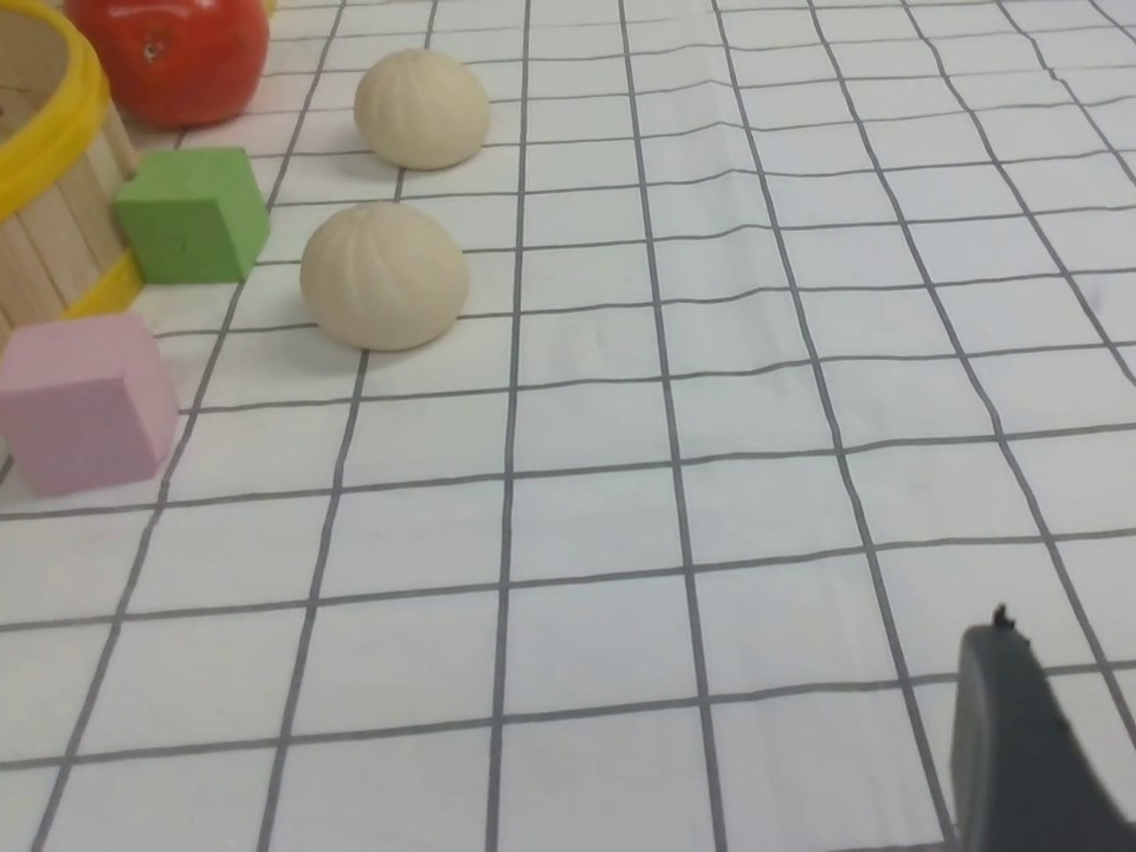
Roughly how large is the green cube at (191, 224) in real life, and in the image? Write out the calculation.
Actual span ≈ 4.7 cm
Edge pixels: (189, 149), (193, 281)
Apparent span = √((193 − 189)² + (281 − 149)²) = 132 px
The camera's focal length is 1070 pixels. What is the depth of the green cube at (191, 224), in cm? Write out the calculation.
Distance from the camera = focal length × actual span / apparent span = 1070 × 4.7 / 132 = 38.1 cm
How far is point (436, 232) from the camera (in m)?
0.347
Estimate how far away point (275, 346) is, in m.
0.355
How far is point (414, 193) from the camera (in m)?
0.424
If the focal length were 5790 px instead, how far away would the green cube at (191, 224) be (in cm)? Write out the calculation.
Distance from the camera = focal length × actual span / apparent span = 5790 × 4.7 / 132 = 206.2 cm
